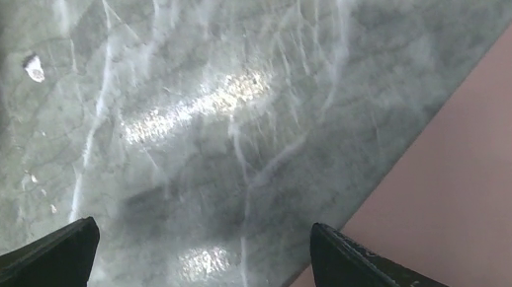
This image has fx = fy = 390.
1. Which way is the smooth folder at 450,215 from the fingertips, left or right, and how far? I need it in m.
Looks like 0.090 m right.
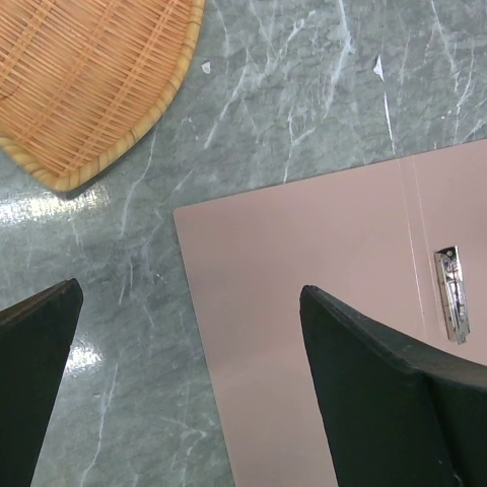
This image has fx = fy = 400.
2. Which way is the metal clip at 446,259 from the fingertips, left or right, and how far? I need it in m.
Looks like 0.262 m right.
